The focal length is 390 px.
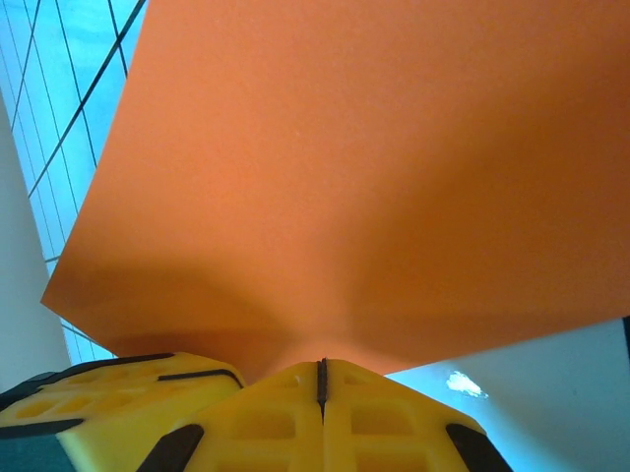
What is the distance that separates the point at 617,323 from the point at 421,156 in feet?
0.15

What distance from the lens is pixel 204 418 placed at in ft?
0.22

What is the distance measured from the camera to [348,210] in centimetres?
10.2

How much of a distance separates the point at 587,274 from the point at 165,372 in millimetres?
107

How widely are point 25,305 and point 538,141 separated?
731mm

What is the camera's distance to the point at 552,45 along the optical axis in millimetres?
62

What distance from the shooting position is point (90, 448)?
8.3cm

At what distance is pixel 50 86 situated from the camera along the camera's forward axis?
1.110 ft

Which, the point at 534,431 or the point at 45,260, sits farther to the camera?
the point at 45,260

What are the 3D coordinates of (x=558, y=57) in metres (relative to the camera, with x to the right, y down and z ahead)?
(0.039, -0.029, 0.062)

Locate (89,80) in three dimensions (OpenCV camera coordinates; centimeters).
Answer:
(-15.0, -10.7, 25.6)

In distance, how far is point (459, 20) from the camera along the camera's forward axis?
73mm

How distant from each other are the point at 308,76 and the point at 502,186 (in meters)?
0.06

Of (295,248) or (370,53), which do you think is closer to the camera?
(370,53)

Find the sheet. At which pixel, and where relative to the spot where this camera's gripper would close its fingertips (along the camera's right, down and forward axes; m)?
[374, 177], offset (0.012, -0.050, 0.001)

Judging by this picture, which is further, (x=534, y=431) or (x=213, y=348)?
(x=213, y=348)

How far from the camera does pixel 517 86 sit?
67mm

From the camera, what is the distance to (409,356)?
0.10 m
